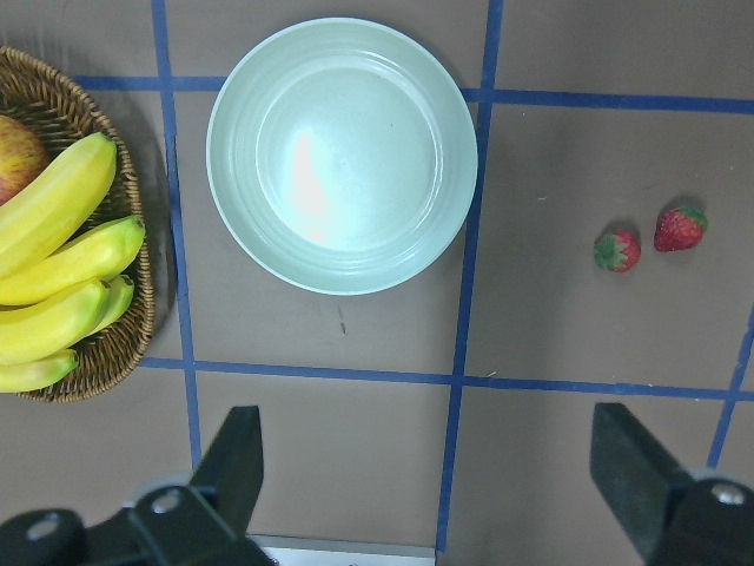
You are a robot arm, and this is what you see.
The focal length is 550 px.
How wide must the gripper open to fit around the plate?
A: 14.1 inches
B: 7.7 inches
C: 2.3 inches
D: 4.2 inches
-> B
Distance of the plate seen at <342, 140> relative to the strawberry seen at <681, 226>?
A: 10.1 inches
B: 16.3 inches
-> A
